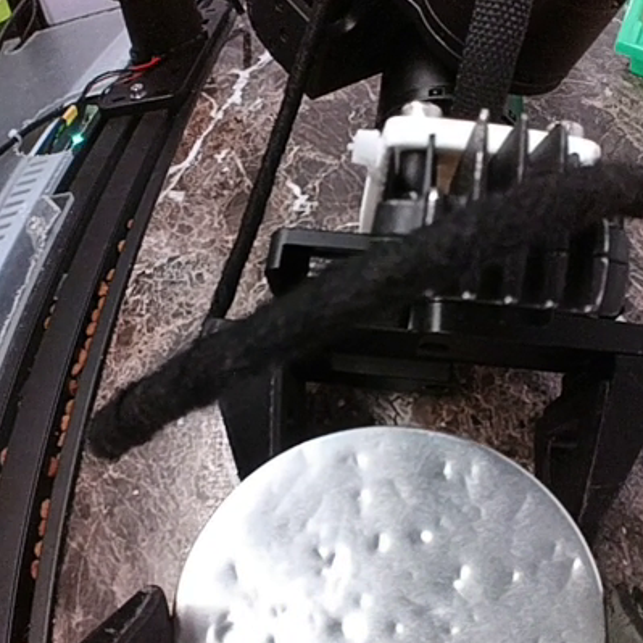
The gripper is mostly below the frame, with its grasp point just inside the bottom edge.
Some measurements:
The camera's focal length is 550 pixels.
- Quick one: fingertip distance to the round metal lid at (390, 576)?
- approx. 0.01 meters
